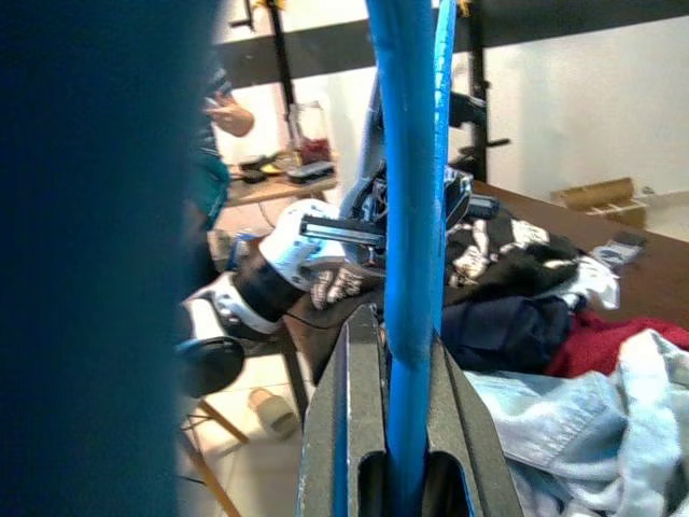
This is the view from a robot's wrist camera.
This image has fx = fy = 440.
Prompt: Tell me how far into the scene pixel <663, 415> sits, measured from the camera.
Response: 27.1 cm

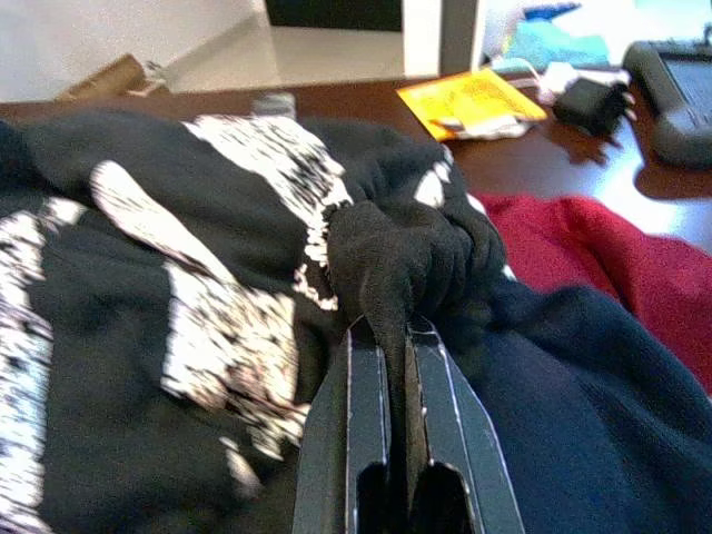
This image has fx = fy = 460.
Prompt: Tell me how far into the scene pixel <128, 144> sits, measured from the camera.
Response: 16.6 cm

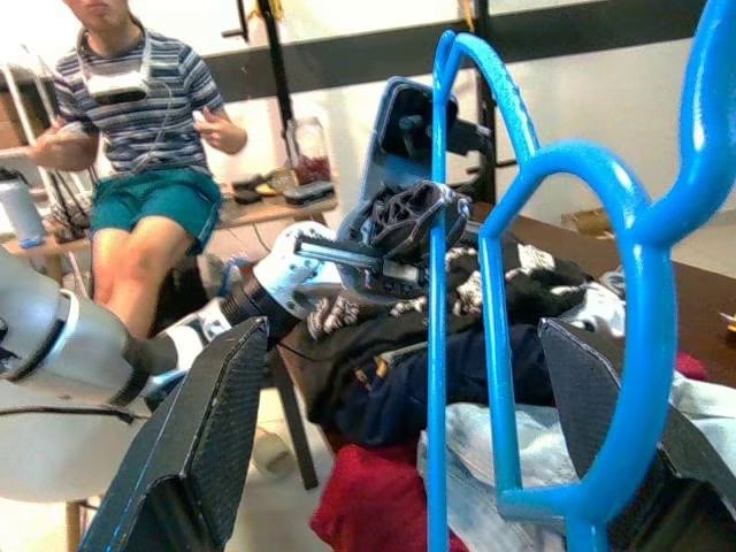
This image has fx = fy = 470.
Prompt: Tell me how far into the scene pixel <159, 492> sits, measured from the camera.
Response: 6.5 cm

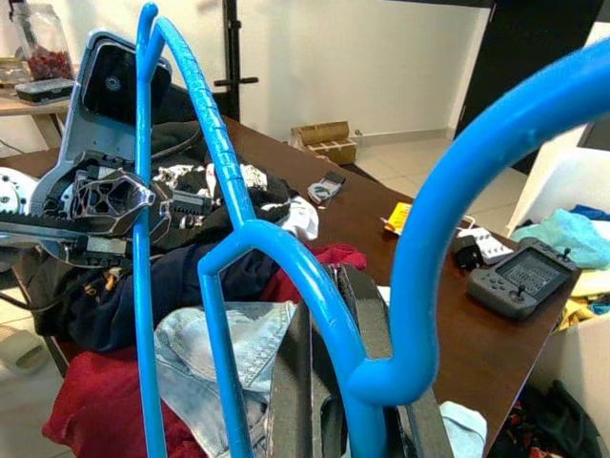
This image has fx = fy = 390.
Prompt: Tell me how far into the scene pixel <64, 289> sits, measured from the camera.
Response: 39.6 cm

